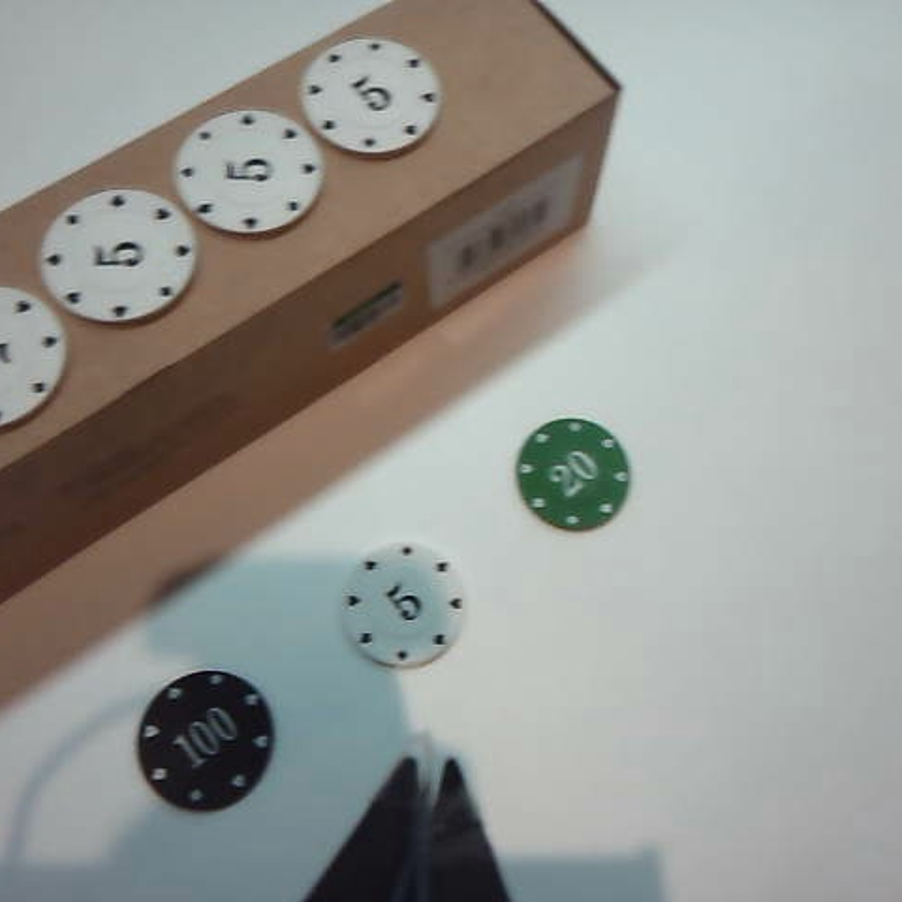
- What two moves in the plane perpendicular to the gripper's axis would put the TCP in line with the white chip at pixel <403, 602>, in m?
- Left 0.025 m and down 0.093 m
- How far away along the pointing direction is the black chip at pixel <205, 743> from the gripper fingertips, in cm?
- 11.5 cm
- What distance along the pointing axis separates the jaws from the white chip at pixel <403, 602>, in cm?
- 14.8 cm
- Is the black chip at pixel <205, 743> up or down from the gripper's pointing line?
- Down
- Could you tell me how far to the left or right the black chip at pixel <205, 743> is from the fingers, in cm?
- Left 8.1 cm
